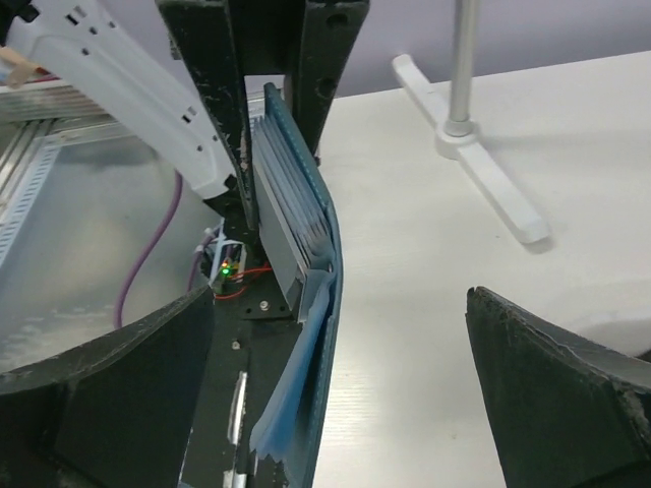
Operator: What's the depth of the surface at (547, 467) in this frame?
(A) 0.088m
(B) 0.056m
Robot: (A)
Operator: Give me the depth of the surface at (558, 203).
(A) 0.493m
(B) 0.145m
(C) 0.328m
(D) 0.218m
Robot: (A)
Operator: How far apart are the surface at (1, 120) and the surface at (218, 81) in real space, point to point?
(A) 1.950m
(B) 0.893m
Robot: (B)
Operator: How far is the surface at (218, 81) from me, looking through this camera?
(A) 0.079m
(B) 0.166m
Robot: (B)
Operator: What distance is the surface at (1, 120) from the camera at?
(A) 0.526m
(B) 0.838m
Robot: (B)
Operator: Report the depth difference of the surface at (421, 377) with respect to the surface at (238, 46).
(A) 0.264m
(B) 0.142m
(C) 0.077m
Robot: (A)
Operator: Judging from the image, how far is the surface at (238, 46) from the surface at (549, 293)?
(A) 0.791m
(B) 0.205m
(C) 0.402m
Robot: (C)
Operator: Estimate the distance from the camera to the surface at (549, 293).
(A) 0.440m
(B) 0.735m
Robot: (A)
